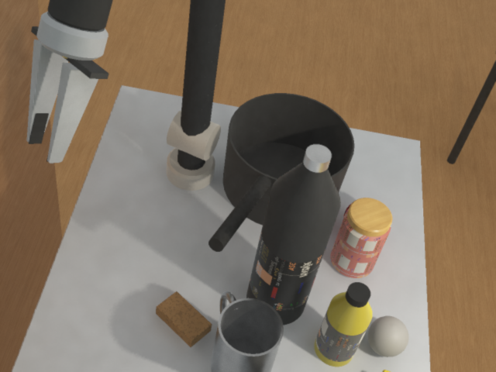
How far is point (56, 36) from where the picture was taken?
2.013ft

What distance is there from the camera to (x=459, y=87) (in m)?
2.65

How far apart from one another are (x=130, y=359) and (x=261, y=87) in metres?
1.65

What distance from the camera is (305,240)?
88.3cm

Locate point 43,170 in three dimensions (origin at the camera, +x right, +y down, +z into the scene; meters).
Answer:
(-0.412, -0.030, 1.450)

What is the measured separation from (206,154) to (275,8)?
183.8cm

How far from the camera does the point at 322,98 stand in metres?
2.51

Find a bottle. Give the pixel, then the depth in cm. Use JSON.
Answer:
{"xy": [344, 325], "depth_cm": 92.6}

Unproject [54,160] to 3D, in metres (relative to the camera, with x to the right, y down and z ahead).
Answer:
(-0.181, -0.024, 0.676)

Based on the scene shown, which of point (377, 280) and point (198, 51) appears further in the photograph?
point (377, 280)

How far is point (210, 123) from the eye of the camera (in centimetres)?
111.7

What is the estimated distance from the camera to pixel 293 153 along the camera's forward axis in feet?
4.14

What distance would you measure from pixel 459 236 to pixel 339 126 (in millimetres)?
1135

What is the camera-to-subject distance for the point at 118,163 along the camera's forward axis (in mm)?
1198

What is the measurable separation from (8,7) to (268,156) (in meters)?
0.48

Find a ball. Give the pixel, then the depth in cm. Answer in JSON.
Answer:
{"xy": [387, 336], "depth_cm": 98.5}

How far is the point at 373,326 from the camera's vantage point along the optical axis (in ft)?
3.29

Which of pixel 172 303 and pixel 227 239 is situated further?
pixel 172 303

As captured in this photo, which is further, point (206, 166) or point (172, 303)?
point (206, 166)
